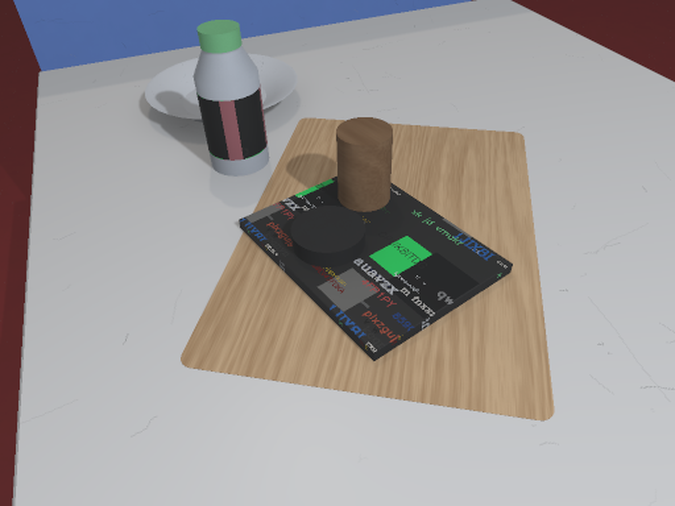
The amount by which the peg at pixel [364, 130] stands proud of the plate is 54 mm.
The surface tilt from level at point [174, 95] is 29°.
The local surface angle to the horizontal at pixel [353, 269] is 1°.
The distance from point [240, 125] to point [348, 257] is 145 mm.
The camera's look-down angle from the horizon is 42°.
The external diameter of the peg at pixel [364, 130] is 38 mm.
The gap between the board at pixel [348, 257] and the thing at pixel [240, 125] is 56 mm.
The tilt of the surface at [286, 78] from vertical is 62°.
